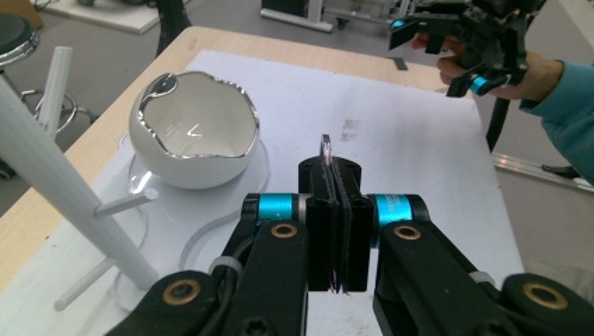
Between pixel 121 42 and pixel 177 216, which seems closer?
pixel 177 216

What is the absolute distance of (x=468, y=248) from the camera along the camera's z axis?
343mm

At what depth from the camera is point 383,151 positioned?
0.431 metres

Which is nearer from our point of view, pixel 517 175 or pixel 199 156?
pixel 199 156

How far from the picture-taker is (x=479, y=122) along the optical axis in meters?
0.494

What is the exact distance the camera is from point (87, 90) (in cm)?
142.9

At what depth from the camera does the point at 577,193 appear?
121.9cm

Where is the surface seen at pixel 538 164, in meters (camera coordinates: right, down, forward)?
(1.048, -0.011, 1.297)

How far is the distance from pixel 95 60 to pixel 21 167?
1.804 metres

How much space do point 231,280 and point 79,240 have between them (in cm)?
32.7

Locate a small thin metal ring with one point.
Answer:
[325,149]

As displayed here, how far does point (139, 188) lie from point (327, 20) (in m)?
2.025

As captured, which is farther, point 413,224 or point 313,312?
point 313,312

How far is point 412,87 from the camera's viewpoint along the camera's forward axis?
56.9 centimetres

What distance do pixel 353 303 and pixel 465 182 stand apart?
0.771 feet

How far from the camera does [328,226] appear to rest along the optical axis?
0.271 feet

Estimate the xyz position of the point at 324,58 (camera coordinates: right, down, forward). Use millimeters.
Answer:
(58, -221, 614)

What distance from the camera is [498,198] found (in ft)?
1.295
